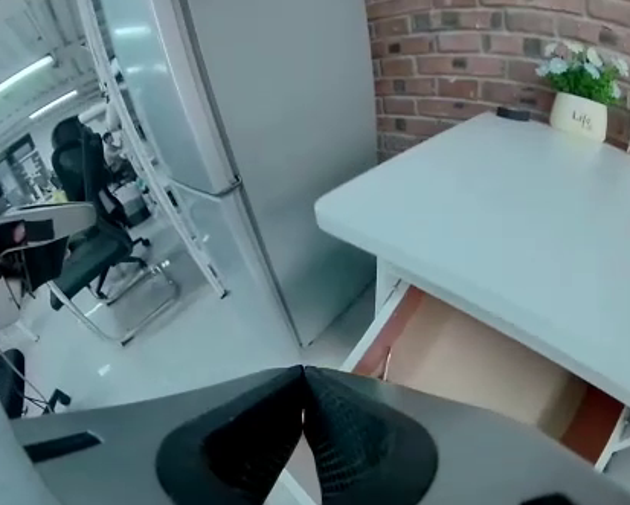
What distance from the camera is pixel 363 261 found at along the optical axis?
0.900 metres

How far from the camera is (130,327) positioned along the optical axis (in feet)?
3.555

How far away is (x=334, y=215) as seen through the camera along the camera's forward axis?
0.525ft

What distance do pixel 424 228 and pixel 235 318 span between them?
1058 mm

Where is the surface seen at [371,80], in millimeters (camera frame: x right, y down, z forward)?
(164, -492, 565)

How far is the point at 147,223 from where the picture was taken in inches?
85.65

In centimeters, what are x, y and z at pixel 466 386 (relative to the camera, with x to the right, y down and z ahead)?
(19.5, 17.0, 24.1)

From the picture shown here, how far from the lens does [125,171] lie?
3.756 m

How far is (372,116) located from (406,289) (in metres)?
0.592

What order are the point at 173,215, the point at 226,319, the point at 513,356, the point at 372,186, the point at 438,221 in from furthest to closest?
the point at 226,319, the point at 173,215, the point at 513,356, the point at 372,186, the point at 438,221

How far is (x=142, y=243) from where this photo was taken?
177.1 centimetres

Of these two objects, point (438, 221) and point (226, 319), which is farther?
point (226, 319)

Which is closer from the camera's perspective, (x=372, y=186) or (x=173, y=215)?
(x=372, y=186)

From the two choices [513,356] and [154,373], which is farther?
[154,373]

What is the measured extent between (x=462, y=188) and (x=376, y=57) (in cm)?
67.9

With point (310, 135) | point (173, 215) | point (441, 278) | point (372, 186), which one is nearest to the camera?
point (441, 278)

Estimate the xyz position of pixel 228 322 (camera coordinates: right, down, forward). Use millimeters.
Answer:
(-412, 334, 1025)

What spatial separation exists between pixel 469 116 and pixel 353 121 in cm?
31.4

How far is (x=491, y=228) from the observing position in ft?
0.421

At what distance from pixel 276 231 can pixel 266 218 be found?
0.045m

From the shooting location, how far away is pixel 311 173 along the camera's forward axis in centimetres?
53.4

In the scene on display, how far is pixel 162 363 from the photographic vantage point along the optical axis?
88.6 centimetres

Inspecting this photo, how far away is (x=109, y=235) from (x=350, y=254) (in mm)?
1129
